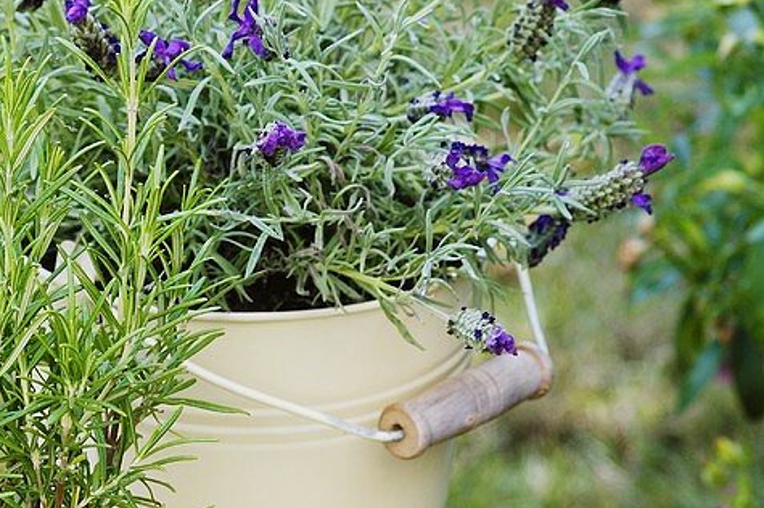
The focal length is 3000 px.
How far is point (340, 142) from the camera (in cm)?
114.9
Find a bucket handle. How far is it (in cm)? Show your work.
Location: (438, 401)
Edge pixels: (197, 378), (550, 375)
Span in the image = sqrt((550 - 197)^2 + (378 - 375)^2) = 353 px
Physical span ≈ 13.8 cm
Distance = focal length * physical span / span in the image = 3000 * 13.8 / 353 = 117.3 cm
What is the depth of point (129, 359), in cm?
104.0
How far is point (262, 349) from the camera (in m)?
1.142
